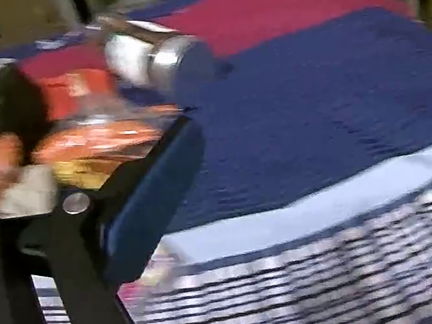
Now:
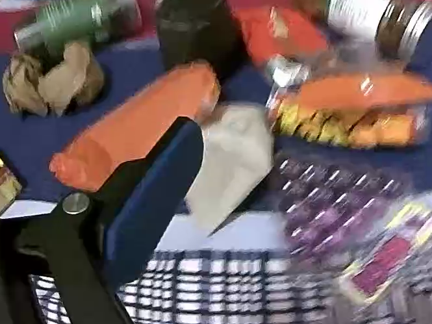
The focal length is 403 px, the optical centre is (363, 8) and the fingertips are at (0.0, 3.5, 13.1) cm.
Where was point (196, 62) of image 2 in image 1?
[3, 134]
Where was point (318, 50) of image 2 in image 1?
[105, 102]
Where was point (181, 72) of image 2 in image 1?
out of view
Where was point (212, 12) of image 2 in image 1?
[8, 88]
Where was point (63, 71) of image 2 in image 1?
out of view
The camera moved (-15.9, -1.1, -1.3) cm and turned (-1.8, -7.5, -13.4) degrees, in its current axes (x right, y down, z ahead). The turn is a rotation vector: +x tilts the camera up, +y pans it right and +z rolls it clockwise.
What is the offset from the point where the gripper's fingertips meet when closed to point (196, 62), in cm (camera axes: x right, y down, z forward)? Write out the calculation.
Match in image 1: (3, 134)
Lens distortion: too large to triangulate
Estimated depth ≈ 27.5 cm
Right of the camera ≈ -12.2 cm
Down from the camera ≈ 3.9 cm
Offset = (right, down, depth) - fingertips = (-12.2, 3.9, 27.5) - (0.0, 3.5, 13.1) = (-12.2, 0.4, 14.4) cm
Between the fingers? no
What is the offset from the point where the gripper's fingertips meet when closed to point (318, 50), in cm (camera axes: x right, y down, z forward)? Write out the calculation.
Match in image 1: (105, 102)
Lens distortion: too large to triangulate
Estimated depth ≈ 32.4 cm
Right of the camera = (x - centre x) × depth / focal length = (318 - 363) × 32.4 / 403 = -3.6 cm
Down from the camera = (y - centre y) × depth / focal length = (50 - 8) × 32.4 / 403 = 3.4 cm
Offset = (right, down, depth) - fingertips = (-3.6, 3.4, 32.4) - (0.0, 3.5, 13.1) = (-3.6, -0.1, 19.3) cm
Between the fingers? no
